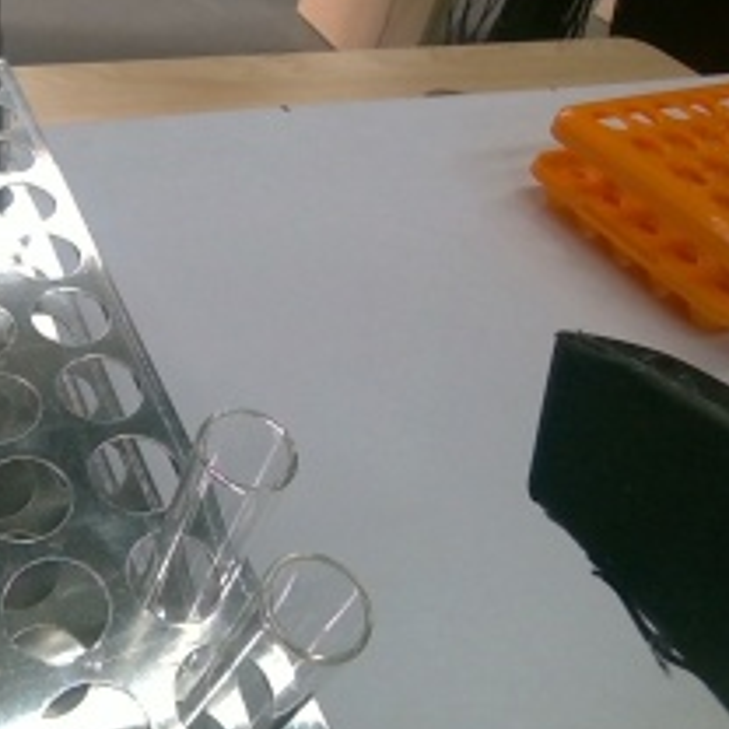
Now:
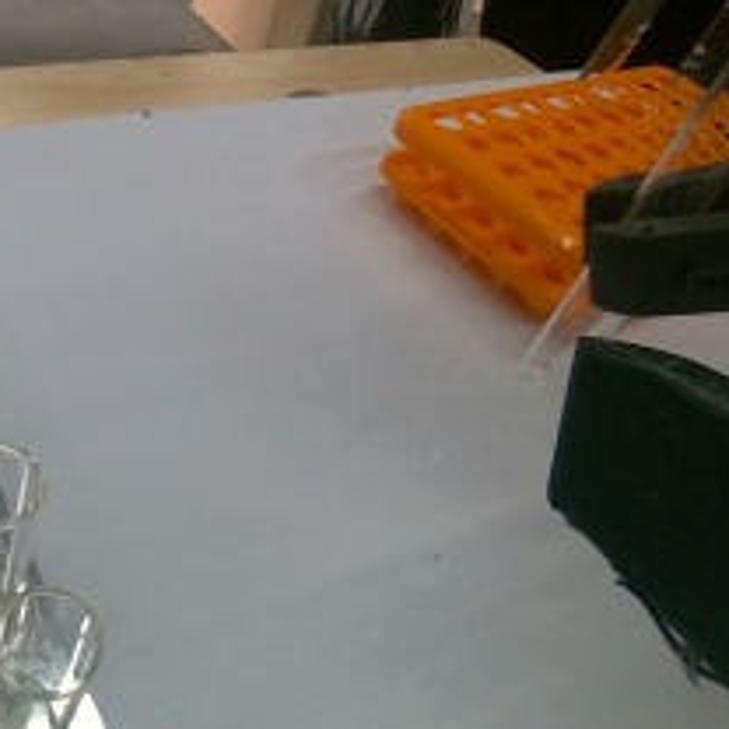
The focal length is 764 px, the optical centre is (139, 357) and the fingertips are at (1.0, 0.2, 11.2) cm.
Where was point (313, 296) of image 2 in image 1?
[463, 297]
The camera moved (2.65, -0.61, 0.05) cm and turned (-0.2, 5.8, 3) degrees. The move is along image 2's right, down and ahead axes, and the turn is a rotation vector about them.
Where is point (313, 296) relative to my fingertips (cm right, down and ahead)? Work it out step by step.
In image 1: (463, 297)
Lens distortion: small
Corrected for the turn = (463, 297) rotated by (0.2, -5.8, -3) degrees = (372, 282)
Disparity in x = 372 - 313 = 59 px
Pixels from centre = 372 - 139 = 233 px
Depth = (focal length * move right - pixels from centre * move ahead) / disparity = (764 * 2.65 - 233 * 0.05) / 59 = (2024.6 - 11.65) / 59 = 2012.95 / 59 = 34.1 cm
Right of the camera = (x - centre x) * depth / focal length = (313 - 139) * 34.1 / 764 = 7.8 cm
Down from the camera = (y - centre y) * depth / focal length = (296 - 357) * 34.1 / 764 = -2.7 cm
From the fingertips = (right, down, depth) - fingertips = (7.8, -2.7, 34.1) - (1.0, 0.2, 11.2) = (6.8, -2.9, 22.9) cm
Would the fingertips close on that exact spot? no
